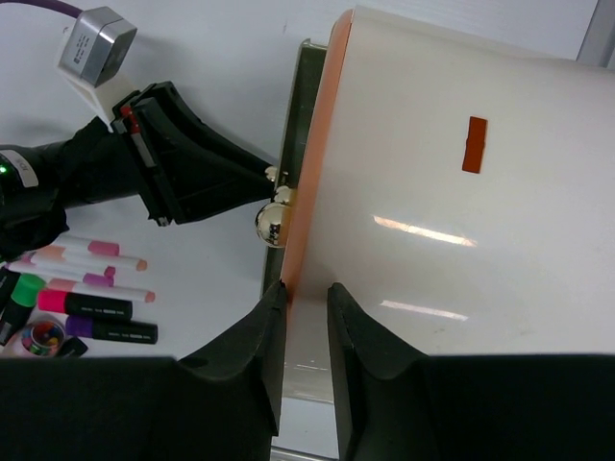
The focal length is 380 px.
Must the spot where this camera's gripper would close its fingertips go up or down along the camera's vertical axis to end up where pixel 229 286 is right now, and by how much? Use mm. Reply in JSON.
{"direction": "down", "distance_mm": 37}

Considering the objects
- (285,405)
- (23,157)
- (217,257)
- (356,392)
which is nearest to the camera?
(356,392)

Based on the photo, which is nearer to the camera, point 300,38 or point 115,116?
point 115,116

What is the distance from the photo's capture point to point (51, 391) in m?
0.032

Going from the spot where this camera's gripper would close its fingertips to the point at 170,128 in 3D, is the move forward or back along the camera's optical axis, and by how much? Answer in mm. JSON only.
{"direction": "forward", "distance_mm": 125}

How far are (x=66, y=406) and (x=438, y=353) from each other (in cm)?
14.6

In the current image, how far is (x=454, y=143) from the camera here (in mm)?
145

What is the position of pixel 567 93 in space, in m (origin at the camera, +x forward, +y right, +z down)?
(0.151, 0.102, -0.057)

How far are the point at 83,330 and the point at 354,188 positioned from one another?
16.96 inches

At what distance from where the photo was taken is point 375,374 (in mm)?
63

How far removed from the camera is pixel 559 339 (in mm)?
153

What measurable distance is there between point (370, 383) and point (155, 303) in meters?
0.427

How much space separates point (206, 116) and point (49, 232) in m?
0.175

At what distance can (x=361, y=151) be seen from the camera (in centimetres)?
14.2

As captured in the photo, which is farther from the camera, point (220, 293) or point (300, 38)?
point (220, 293)

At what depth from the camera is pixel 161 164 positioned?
0.926 ft

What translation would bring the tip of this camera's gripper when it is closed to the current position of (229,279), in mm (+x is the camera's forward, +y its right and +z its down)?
(275, -93, 28)

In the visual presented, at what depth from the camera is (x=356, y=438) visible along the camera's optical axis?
8.3 centimetres

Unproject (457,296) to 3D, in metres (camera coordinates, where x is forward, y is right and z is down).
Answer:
(0.149, 0.057, 0.024)

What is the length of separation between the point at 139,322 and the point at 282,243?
1.123ft

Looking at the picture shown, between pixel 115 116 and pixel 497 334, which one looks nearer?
pixel 497 334

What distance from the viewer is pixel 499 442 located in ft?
0.097

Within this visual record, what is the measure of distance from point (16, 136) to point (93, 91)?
0.723 feet

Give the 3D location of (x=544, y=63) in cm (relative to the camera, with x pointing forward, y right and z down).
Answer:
(15.7, 9.6, -7.2)

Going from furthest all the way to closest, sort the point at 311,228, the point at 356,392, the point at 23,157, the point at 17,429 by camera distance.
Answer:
1. the point at 23,157
2. the point at 311,228
3. the point at 356,392
4. the point at 17,429

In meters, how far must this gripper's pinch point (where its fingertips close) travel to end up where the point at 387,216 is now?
0.042

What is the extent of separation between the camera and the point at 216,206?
319mm
